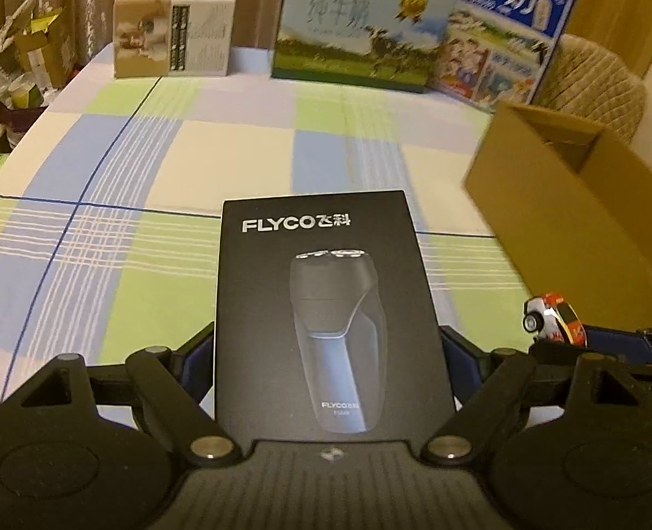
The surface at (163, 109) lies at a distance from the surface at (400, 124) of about 34 cm.
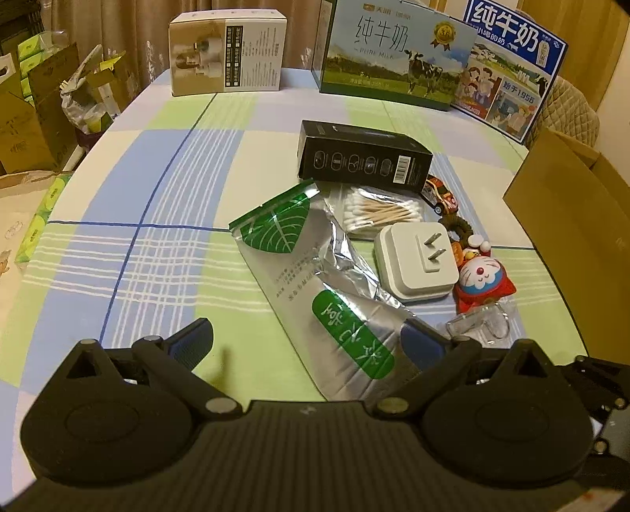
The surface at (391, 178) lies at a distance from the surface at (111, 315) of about 28 cm.
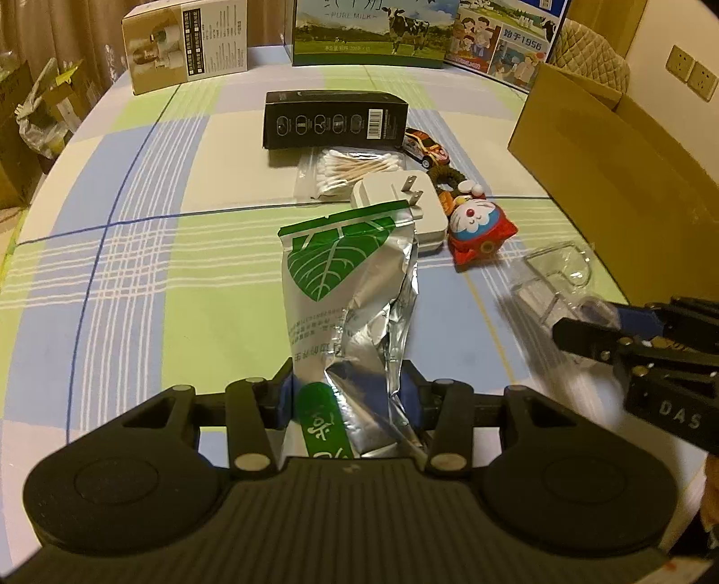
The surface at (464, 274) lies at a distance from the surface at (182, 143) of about 31 cm.
